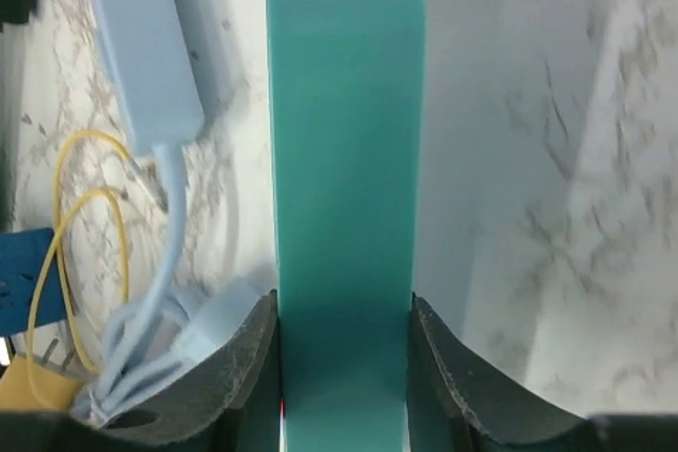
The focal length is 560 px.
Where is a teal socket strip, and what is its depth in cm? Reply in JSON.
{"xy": [347, 46], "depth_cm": 10.9}
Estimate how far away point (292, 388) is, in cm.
13.3
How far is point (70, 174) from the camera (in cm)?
31.8
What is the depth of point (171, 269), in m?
0.227
